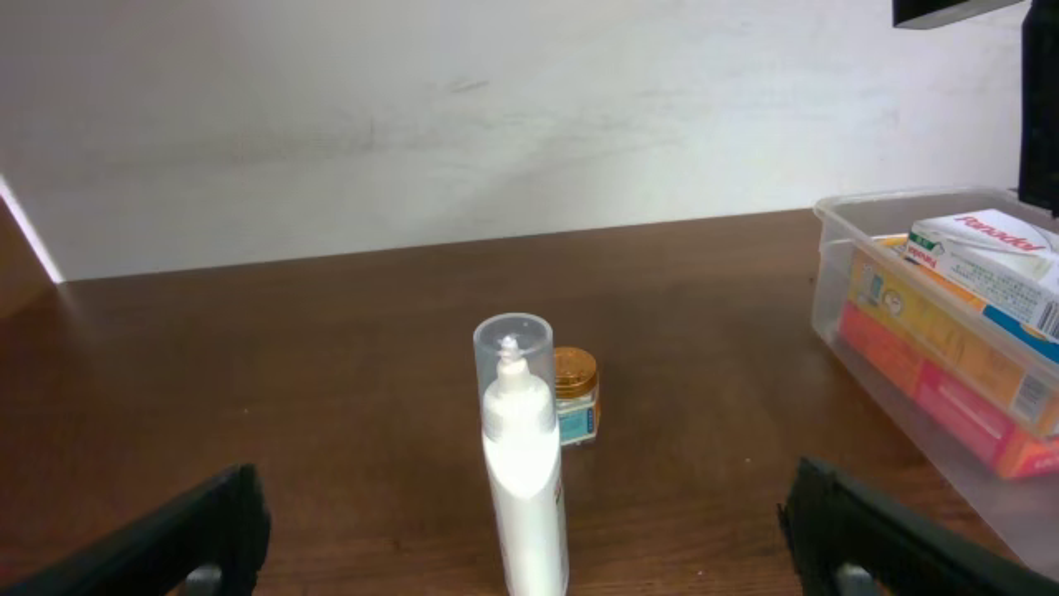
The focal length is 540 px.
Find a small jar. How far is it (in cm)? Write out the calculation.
Location: (575, 363)
Edges: (574, 349), (579, 443)
Span in pixels = √((579 - 574)² + (443 - 349)²) = 94 px
Real span ≈ 5.9 cm
Distance = focal length · real span / span in pixels = 540 · 5.9 / 94 = 33.9 cm
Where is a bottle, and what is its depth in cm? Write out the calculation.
Location: (513, 336)
Edges: (485, 458), (559, 453)
Span in pixels = √((559 - 485)² + (458 - 453)²) = 74 px
Real span ≈ 2.8 cm
Distance = focal length · real span / span in pixels = 540 · 2.8 / 74 = 20.4 cm
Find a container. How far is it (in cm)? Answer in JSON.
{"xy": [1016, 504], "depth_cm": 24.8}
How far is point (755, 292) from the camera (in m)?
0.476
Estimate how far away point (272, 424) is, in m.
0.380
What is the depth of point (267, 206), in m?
0.604
